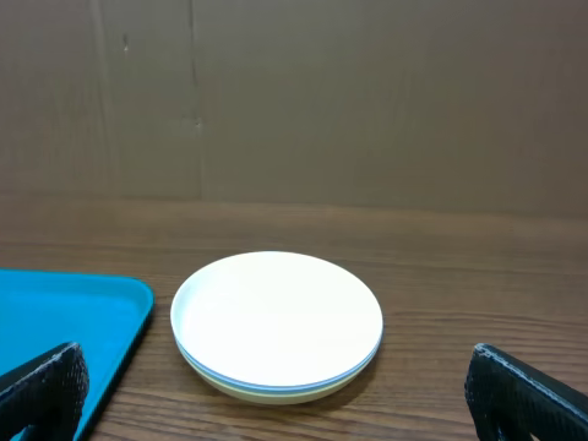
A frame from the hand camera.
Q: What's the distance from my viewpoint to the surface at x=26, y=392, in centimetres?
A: 7.1 cm, roughly.
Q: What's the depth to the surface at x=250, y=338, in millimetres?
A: Estimated at 346 mm.
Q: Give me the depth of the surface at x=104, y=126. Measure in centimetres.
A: The surface at x=104, y=126 sits about 59.4 cm away.
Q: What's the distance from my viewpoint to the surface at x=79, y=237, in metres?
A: I'd say 0.512 m.
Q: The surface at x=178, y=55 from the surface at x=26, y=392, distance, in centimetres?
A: The distance is about 55.6 cm.
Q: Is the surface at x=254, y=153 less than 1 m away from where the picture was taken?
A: yes
